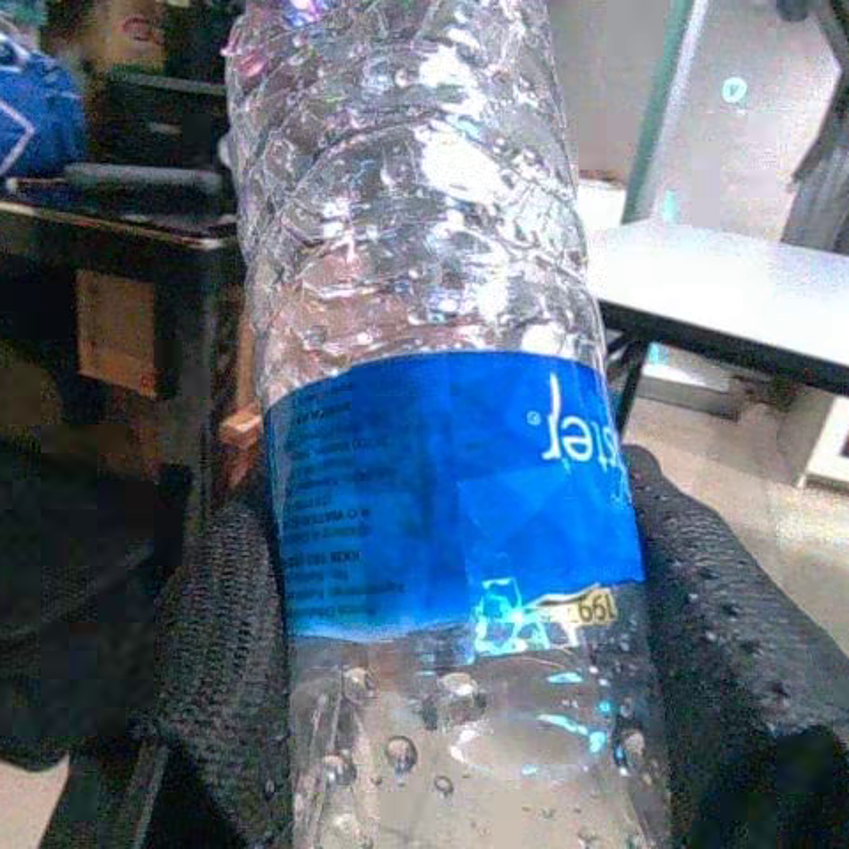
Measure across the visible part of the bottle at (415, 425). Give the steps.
True span ≈ 3.8 cm
Edges: (267, 439), (609, 408)
Apparent span = sqrt((609 - 267)^2 + (439 - 408)^2) = 343 px
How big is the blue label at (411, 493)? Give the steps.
True span ≈ 3.8 cm
Edges: (277, 515), (621, 461)
Apparent span = sqrt((621 - 277)^2 + (515 - 461)^2) = 348 px
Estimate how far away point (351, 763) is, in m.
0.07
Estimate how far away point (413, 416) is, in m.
0.07
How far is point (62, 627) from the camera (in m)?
0.84
